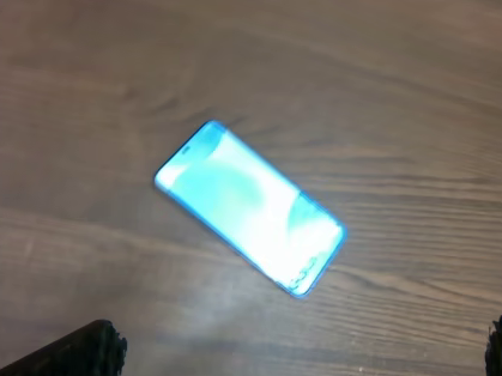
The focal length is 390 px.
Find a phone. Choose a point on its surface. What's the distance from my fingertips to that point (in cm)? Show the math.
Where the fingertips would meet: at (306, 342), depth ≈ 9.5 cm
Phone: at (217, 177), depth ≈ 32.2 cm
Forward = object depth - fingertip depth = 32.2 - 9.5 = 22.7 cm
Right of the fingertips ≈ -7.6 cm
Down from the fingertips ≈ -5.6 cm
Straight-line distance = √(forward² + right² + down²) = √(22.7² + (-7.6)² + (-5.6)²) = 24.6 cm
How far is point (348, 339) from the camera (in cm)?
33.2
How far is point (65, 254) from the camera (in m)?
0.283
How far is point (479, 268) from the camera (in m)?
0.391
